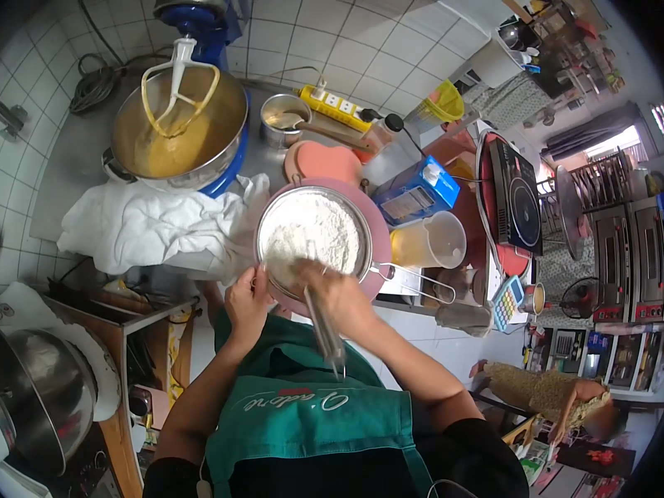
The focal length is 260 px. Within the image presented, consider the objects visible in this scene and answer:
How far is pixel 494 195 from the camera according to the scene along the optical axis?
0.678 meters

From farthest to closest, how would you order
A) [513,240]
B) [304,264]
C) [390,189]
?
[513,240], [390,189], [304,264]

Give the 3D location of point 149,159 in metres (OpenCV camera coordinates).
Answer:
(-0.333, -0.170, 0.362)

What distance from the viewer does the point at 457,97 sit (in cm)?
131.5

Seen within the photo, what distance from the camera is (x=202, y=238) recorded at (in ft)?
1.426

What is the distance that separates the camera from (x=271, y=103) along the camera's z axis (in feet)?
1.712

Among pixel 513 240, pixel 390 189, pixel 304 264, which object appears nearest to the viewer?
pixel 304 264

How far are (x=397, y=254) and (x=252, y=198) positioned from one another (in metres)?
0.337

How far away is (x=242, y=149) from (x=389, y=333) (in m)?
0.471

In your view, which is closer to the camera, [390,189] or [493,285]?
[390,189]

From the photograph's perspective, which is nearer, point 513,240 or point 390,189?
point 390,189

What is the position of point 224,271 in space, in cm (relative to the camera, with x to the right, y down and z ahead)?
(-20.8, 4.4, 46.4)

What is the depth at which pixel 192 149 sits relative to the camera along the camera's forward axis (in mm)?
399

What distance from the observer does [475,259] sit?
90.9 centimetres

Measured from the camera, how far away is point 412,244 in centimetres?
56.6

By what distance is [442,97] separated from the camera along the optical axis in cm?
137.5

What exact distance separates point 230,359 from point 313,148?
1.425 feet

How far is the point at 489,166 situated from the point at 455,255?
43.1 centimetres

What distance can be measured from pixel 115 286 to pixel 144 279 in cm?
26.8

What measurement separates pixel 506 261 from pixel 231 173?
807 mm

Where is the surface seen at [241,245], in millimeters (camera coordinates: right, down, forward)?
(-172, -7, 466)

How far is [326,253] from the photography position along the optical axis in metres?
0.466
